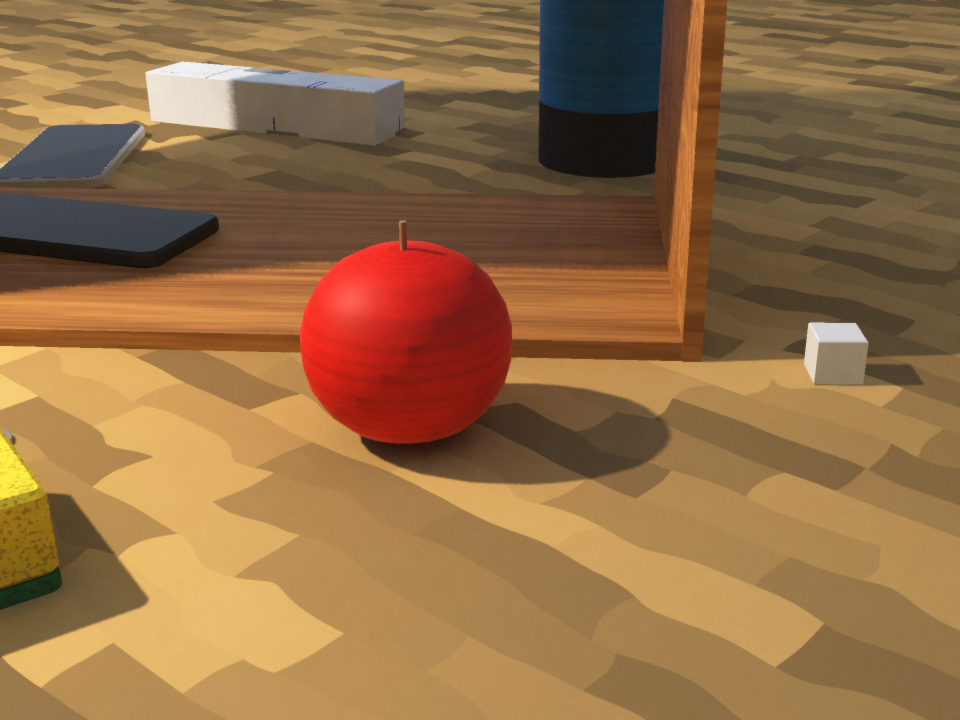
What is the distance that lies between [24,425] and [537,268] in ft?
0.81

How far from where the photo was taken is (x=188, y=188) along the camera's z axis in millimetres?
752

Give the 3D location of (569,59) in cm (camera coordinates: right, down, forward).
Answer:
(5.4, -18.2, 74.6)

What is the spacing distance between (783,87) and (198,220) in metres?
0.56

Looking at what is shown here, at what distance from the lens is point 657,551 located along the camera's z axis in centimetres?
38.1

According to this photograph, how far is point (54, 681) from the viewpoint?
12.84 inches

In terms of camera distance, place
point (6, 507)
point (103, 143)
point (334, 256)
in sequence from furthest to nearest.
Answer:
point (103, 143) > point (334, 256) > point (6, 507)

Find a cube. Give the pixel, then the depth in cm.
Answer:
(835, 353), 48.3 cm

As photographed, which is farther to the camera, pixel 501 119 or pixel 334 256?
pixel 501 119

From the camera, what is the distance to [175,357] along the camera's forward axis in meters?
0.52

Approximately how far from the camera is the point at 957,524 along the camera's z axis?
394 millimetres

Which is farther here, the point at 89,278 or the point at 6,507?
the point at 89,278

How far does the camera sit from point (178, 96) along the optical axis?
35.25 inches

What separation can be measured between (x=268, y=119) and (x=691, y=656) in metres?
0.63

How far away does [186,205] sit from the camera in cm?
69.2

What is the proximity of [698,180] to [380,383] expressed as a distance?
0.519 ft

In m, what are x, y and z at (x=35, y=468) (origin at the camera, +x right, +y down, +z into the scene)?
(-0.156, 0.038, 0.432)

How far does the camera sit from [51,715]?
314 millimetres
